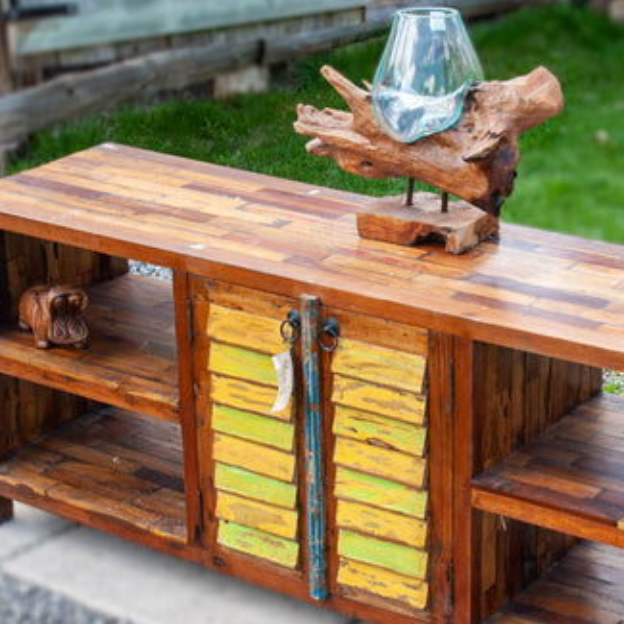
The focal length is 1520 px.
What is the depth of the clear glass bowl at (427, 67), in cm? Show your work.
Opposite edges: (413, 7), (413, 142)
Physical size: about 31.4 cm
Apparent size = 142 - 7 = 135 px
Distance from the camera = focal length * physical size / apparent size = 1520 * 31.4 / 135 = 353.5 cm
